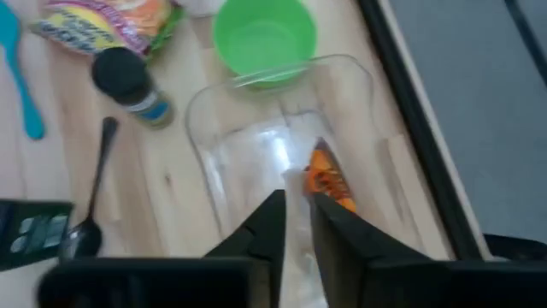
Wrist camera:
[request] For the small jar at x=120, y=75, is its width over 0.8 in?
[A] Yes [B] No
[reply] A
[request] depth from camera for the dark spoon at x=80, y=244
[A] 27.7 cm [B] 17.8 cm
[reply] A
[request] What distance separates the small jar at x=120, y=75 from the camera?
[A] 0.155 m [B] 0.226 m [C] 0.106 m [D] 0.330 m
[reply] B
